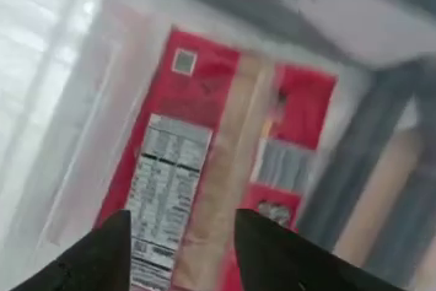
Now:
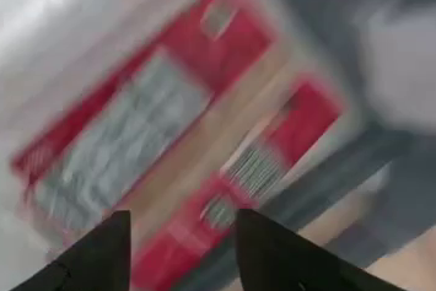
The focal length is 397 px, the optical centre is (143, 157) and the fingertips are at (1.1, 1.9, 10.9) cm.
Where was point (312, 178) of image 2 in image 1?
[348, 144]
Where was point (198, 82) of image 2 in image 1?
[195, 121]
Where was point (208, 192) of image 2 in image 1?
[250, 204]
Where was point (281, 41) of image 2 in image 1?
[247, 46]
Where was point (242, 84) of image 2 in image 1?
[232, 99]
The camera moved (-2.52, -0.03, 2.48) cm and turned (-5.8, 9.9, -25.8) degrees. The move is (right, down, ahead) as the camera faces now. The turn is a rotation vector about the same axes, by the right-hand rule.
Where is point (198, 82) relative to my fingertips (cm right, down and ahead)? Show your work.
Same point in image 1: (195, 121)
Lens distortion: small
Without the rotation = (195, 121) rotated by (5.8, -9.9, 25.8) degrees = (148, 93)
Disparity in x = 148 − 198 = -50 px
Pixels from centre = 148 − 143 = 5 px
Depth = (focal length × move right − pixels from centre × move ahead) ÷ disparity = (397 × (-2.52) − 5 × 2.48) ÷ (-50) = (-1000.44 − 12.4) ÷ (-50) = -1012.84 ÷ (-50) = 20.3 cm
Right of the camera = (x − centre x) × depth ÷ focal length = (198 − 143) × 20.3 ÷ 397 = 2.8 cm
Down from the camera = (y − centre y) × depth ÷ focal length = (82 − 157) × 20.3 ÷ 397 = -3.8 cm
From the fingertips = (right, down, depth) − fingertips = (2.8, -3.8, 20.3) − (1.1, 1.9, 10.9) = (1.7, -5.7, 9.4) cm
If I closed now, would that point be between the fingertips? no
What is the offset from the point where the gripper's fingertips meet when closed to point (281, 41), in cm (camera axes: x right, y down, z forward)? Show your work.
Same point in image 1: (247, 46)
Lens distortion: small
Without the rotation = (247, 46) rotated by (5.8, -9.9, 25.8) degrees = (226, 49)
Disparity in x = 226 − 281 = -55 px
Pixels from centre = 226 − 143 = 83 px
Depth = (focal length × move right − pixels from centre × move ahead) ÷ disparity = (397 × (-2.52) − 83 × 2.48) ÷ (-55) = (-1000.44 − 205.84) ÷ (-55) = -1206.28 ÷ (-55) = 21.9 cm
Right of the camera = (x − centre x) × depth ÷ focal length = (281 − 143) × 21.9 ÷ 397 = 7.6 cm
Down from the camera = (y − centre y) × depth ÷ focal length = (41 − 157) × 21.9 ÷ 397 = -6.4 cm
From the fingertips = (right, down, depth) − fingertips = (7.6, -6.4, 21.9) − (1.1, 1.9, 10.9) = (6.5, -8.3, 11.0) cm
If I closed now, would that point be between the fingertips? no
